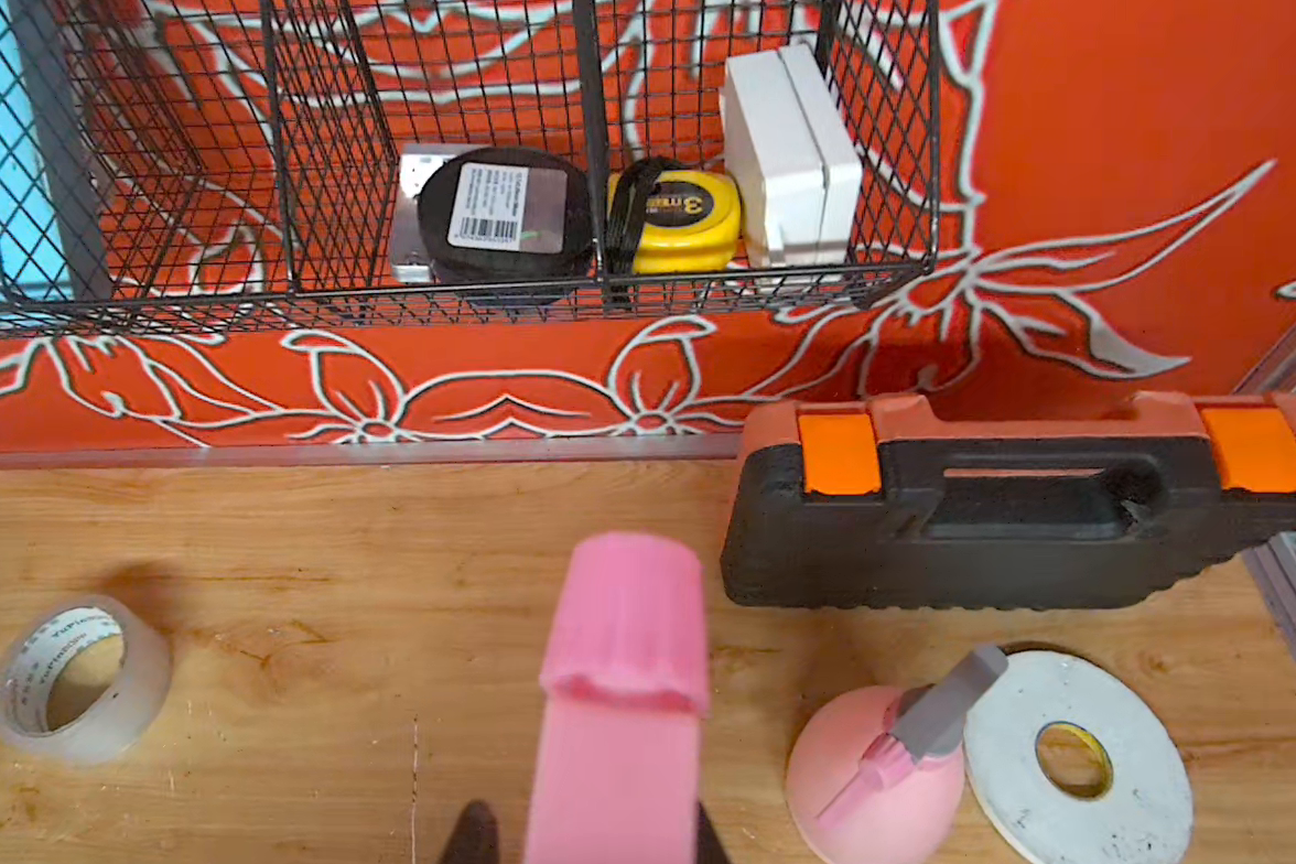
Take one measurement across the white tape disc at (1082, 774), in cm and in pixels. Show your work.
Actual size ~ 12.1 cm
Opposite edges: (1026, 856), (1137, 696)
Size in the image = sqrt((1137 - 1026)**2 + (856 - 696)**2) = 195 px
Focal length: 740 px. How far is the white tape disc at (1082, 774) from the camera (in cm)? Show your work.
Depth = focal length * actual size / size in the image = 740 * 12.1 / 195 = 45.9 cm
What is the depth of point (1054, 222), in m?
0.457
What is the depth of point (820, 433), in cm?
36.0
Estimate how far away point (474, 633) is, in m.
0.524
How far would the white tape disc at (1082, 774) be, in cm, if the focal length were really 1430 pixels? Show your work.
Depth = focal length * actual size / size in the image = 1430 * 12.1 / 195 = 88.7 cm
